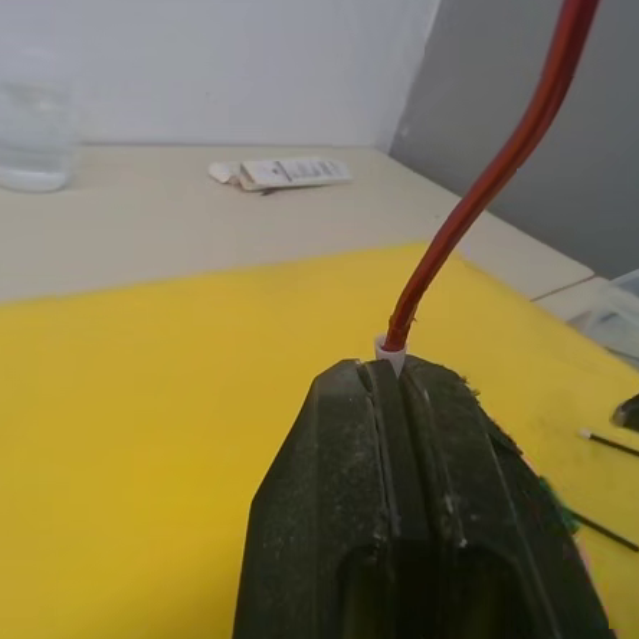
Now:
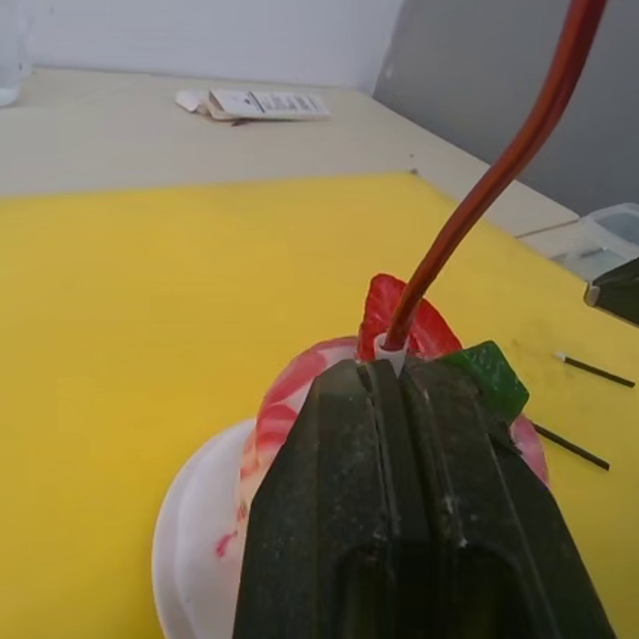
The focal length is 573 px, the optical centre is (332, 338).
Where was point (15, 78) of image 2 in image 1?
[65, 162]
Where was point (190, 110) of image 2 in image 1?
[222, 181]
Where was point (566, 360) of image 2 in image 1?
[591, 437]
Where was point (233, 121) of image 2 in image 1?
[263, 191]
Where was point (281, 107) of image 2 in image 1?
[306, 174]
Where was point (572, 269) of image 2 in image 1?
[590, 337]
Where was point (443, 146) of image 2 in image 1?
hidden
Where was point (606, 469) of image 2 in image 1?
[636, 552]
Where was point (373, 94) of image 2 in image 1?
[389, 151]
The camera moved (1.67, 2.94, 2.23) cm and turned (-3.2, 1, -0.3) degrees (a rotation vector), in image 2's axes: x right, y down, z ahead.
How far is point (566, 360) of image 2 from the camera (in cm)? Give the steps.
Match in image 1: (591, 437)
Lens distortion: small
Without the rotation = (591, 437) rotated by (3.2, -1, 0.3) degrees = (577, 405)
Disparity in y = 405 - 360 = 45 px
Pixels from centre = 405 - 338 = 67 px
Depth = (focal length * move down - pixels from centre * move ahead) / disparity = (573 * 2.94 - 67 * 2.23) / 45 = (1684.62 - 149.41) / 45 = 1535.21 / 45 = 34.1 cm
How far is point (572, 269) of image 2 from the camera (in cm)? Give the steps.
Match in image 1: (590, 337)
Lens distortion: small
Without the rotation = (590, 337) rotated by (3.2, -1, 0.3) degrees = (579, 306)
Disparity in y = 306 - 269 = 37 px
Pixels from centre = 306 - 338 = -32 px
Depth = (focal length * move down - pixels from centre * move ahead) / disparity = (573 * 2.94 - (-32) * 2.23) / 37 = (1684.62 - (-71.36)) / 37 = 1755.98 / 37 = 47.5 cm
